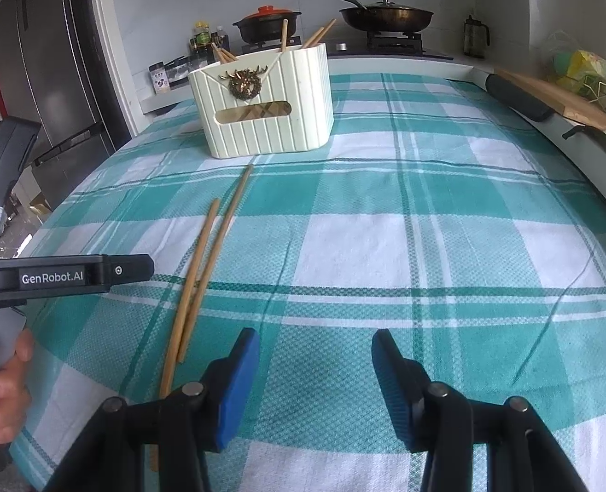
distance camera to the point at (441, 101) (centimetres)	44
spatial distance the point at (441, 101) to the point at (432, 295) (centimetres)	46
camera depth of the point at (432, 295) (centimetres)	16
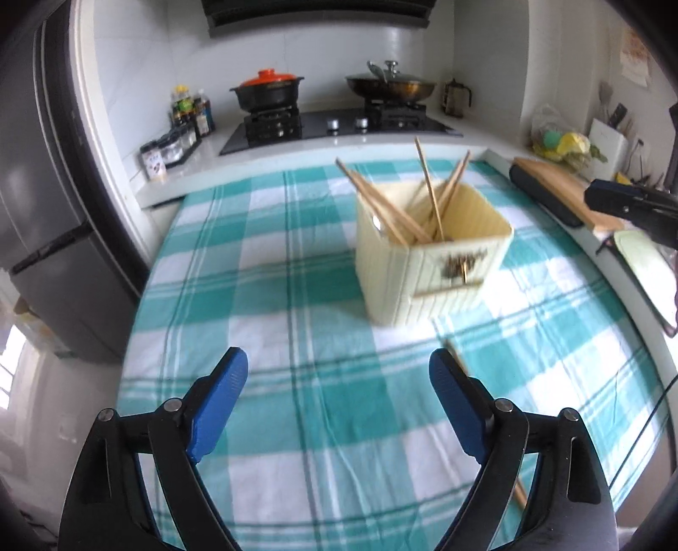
distance camera to the point at (452, 382) (centimetres)	9
spatial distance the point at (547, 383) to the point at (326, 59) (centimetres)	125
camera depth of the point at (349, 70) (centimetres)	86
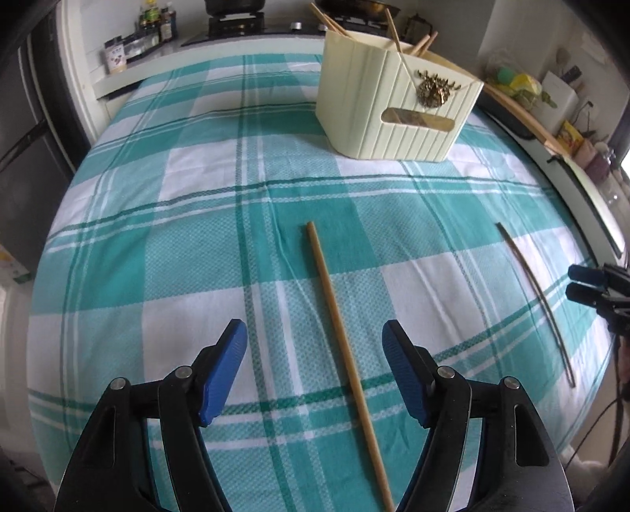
distance camera to the point at (121, 329) (centimetres)	13
spatial distance the point at (121, 329) to the point at (145, 275) (centimetres)	5
camera depth of the point at (301, 140) (centimetres)	25
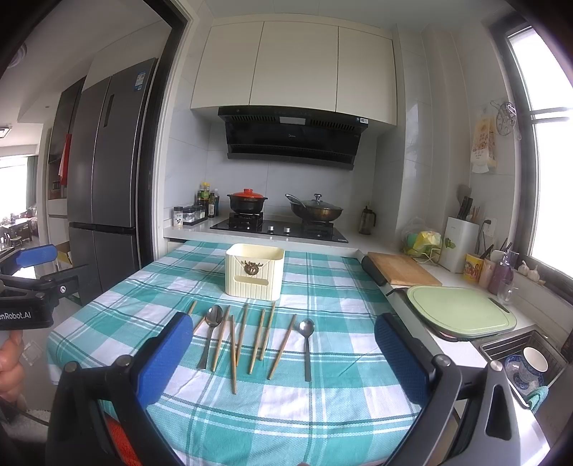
distance camera to the point at (147, 148) (centimetres)	90
spatial distance the point at (147, 148) to the point at (279, 175) (centimetres)	93
camera depth of the point at (363, 286) (centimetres)	75
